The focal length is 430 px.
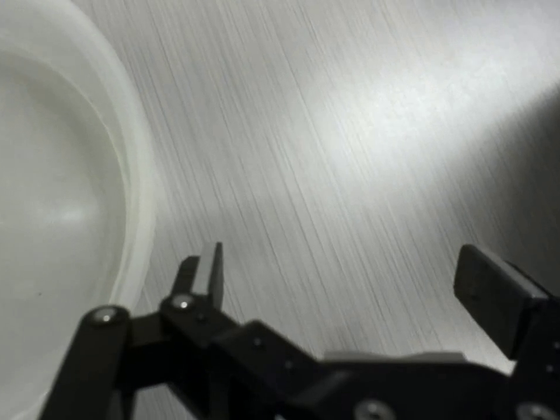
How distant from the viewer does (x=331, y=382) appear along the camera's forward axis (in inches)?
3.17

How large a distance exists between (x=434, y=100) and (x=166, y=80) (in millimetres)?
162

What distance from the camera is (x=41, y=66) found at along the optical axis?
0.232 m

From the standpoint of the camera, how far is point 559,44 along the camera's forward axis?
0.268m

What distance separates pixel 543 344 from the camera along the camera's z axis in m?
0.096

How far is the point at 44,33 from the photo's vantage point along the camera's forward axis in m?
0.212

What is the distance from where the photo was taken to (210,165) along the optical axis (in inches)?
9.82

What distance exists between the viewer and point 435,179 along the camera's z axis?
0.251m

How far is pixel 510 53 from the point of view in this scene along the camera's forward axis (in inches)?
10.49

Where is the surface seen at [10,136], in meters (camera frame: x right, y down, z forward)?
(-0.154, -0.042, 0.238)

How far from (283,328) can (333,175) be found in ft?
0.299

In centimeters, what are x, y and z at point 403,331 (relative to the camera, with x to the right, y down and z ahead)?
(6.7, 6.6, 23.6)

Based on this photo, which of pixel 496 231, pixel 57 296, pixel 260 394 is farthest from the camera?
pixel 496 231

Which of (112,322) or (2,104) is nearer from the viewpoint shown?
(112,322)

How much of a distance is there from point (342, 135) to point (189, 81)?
0.098m

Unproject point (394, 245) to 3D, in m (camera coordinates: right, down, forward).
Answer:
(0.064, 0.020, 0.244)

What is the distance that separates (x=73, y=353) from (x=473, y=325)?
0.212m

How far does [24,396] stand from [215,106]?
0.189 metres

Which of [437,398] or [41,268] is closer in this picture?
[437,398]

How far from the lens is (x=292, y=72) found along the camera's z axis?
0.858ft

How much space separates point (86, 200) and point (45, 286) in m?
0.051

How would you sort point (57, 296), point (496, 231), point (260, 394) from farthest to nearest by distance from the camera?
1. point (496, 231)
2. point (57, 296)
3. point (260, 394)
